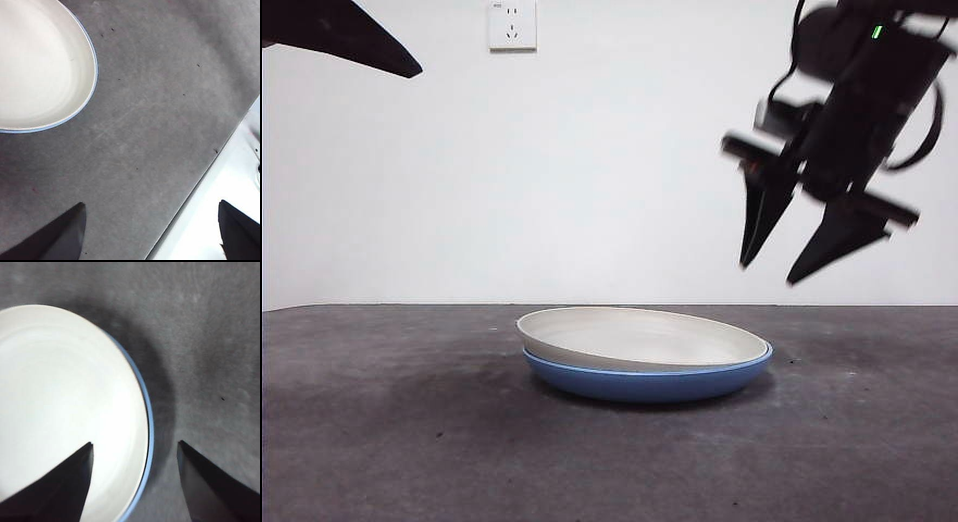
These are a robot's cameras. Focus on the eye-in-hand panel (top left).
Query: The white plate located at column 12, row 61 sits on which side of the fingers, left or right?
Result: left
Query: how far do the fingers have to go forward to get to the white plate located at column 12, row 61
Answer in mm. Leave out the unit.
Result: 227
